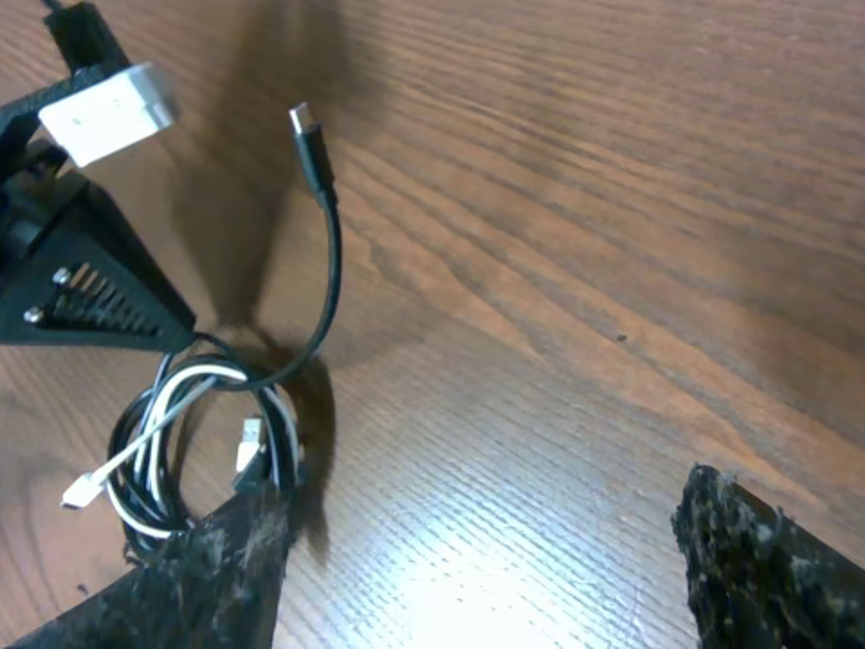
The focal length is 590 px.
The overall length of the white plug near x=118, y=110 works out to 0.044 m.
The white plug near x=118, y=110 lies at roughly 0.216 m from the camera.
